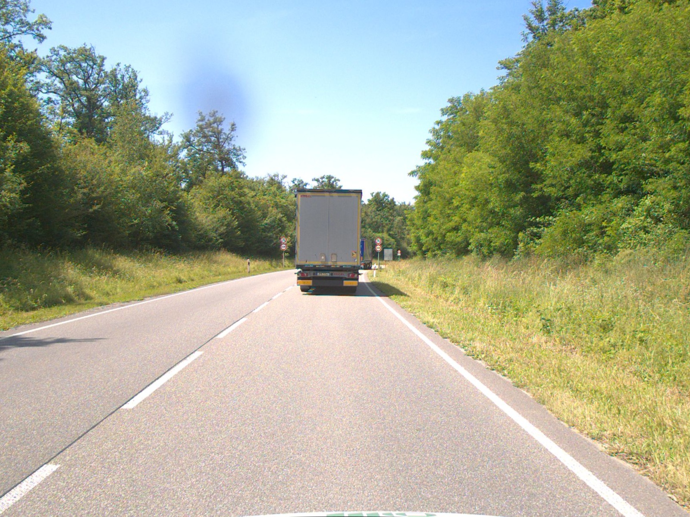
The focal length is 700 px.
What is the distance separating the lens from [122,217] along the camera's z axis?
45.5 meters

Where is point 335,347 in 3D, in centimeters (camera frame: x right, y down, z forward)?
(-15, 143, 1178)

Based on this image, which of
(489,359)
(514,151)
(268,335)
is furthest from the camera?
(514,151)

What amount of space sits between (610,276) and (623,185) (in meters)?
6.62

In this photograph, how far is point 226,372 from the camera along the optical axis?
901 centimetres

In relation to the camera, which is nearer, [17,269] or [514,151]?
[17,269]

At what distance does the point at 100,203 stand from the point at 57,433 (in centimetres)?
3588

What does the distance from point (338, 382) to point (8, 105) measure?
27.9m

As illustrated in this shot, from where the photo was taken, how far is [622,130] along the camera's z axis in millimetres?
23599

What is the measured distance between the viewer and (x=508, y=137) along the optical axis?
29320 mm

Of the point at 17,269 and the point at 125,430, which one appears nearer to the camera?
the point at 125,430

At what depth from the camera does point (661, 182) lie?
706 inches

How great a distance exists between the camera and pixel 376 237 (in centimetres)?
7777

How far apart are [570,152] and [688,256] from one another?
319 inches

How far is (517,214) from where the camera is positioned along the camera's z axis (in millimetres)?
30359

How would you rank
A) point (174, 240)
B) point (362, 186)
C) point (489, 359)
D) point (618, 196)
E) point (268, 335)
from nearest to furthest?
1. point (489, 359)
2. point (268, 335)
3. point (618, 196)
4. point (362, 186)
5. point (174, 240)

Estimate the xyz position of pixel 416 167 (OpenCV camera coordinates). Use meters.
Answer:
(6.09, -7.41, 59.50)

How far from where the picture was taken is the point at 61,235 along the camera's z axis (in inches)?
1382

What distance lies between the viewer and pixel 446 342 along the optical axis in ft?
41.4

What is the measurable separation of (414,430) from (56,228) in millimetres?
31438

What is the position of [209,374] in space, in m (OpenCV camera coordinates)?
(-1.72, 1.41, 8.85)

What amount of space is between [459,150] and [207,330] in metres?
37.0

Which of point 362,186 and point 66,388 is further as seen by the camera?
point 362,186
